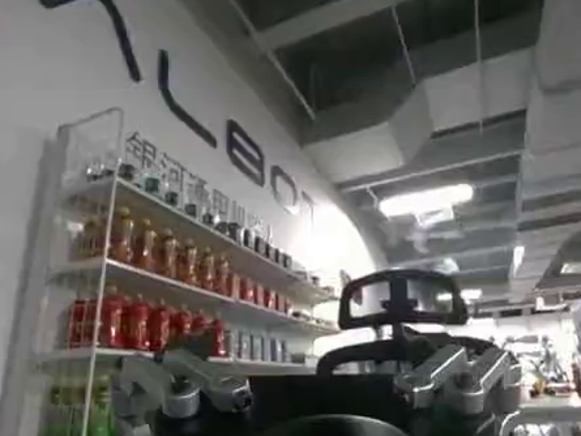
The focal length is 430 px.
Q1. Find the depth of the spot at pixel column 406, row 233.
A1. approx. 5.95 m

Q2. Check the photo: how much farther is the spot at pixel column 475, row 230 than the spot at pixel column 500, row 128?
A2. approx. 1.33 m

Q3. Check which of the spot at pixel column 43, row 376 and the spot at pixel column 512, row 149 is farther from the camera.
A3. the spot at pixel column 512, row 149

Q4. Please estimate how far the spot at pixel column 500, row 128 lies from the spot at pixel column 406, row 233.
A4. approx. 2.00 m

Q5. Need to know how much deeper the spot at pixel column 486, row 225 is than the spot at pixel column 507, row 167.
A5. approx. 0.89 m

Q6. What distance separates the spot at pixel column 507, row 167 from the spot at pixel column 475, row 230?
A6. approx. 1.20 m

